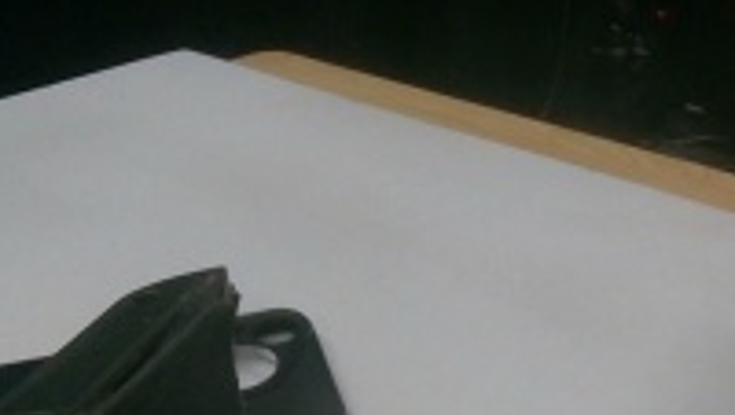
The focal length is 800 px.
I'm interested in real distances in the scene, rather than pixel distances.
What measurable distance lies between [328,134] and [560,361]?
0.896ft

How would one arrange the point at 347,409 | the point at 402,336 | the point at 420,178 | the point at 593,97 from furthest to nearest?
1. the point at 593,97
2. the point at 420,178
3. the point at 402,336
4. the point at 347,409

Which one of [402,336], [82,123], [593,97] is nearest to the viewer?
[402,336]

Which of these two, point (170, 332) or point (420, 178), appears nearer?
point (170, 332)

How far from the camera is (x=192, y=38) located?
1.487 meters

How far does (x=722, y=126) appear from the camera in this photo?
186.0 centimetres

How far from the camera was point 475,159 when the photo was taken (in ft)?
1.650

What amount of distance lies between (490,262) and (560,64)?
1.265 meters

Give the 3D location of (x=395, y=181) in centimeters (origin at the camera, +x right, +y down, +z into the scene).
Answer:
(1.8, -1.5, 47.7)

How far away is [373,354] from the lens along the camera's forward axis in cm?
32.9

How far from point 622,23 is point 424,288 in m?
1.635

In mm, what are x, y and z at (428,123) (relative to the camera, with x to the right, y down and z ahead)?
(47, -63, 606)

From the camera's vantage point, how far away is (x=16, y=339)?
1.156 feet

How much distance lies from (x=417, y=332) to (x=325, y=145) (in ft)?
0.703

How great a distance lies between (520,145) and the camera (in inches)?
22.29

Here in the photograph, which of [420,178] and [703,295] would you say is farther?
[420,178]

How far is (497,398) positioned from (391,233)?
138mm

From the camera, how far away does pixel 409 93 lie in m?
0.666

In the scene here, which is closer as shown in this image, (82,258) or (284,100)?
(82,258)

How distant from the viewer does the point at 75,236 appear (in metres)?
0.430

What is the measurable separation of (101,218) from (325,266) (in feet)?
0.441

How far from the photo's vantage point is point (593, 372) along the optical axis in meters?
0.311

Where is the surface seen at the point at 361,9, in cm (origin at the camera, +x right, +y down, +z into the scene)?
(-0.4, -40.7, 169.8)
